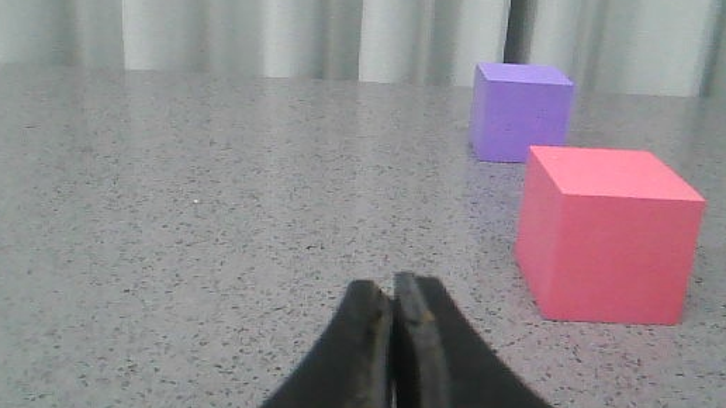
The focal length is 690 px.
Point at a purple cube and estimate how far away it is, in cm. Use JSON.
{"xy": [522, 100], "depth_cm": 48.0}
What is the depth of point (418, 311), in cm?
10.6
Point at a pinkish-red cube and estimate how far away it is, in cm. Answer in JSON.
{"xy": [609, 220], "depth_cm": 28.7}
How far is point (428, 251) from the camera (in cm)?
35.8
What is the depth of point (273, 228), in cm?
37.2
